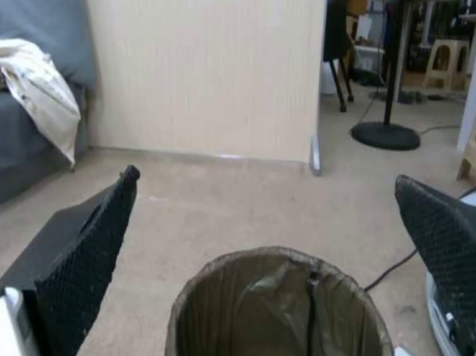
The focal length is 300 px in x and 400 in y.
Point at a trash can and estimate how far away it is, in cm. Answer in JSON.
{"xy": [267, 314], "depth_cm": 45.8}
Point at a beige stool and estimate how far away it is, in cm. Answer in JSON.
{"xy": [458, 49], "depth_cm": 277.5}
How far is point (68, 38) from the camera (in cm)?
130.5
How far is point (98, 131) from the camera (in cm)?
153.7
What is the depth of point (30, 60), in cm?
120.9
